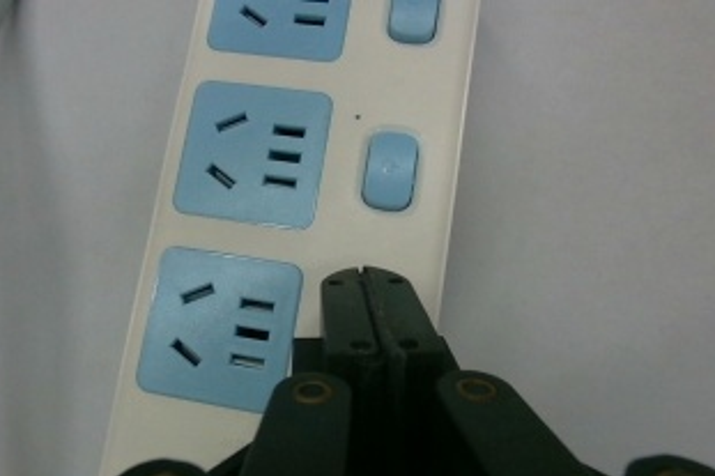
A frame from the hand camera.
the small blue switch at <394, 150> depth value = 12 centimeters
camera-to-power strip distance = 12 centimeters
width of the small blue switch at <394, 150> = 1 centimeter
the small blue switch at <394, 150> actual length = 2 centimeters
